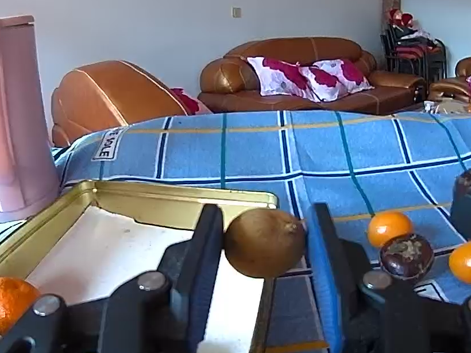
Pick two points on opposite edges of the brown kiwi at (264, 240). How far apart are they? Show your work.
Physical span ≈ 2.4 cm
Edges: (264, 208), (264, 278)
Apparent span = 278 - 208 = 70 px
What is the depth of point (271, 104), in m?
2.31
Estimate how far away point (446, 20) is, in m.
3.82
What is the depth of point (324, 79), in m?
2.77
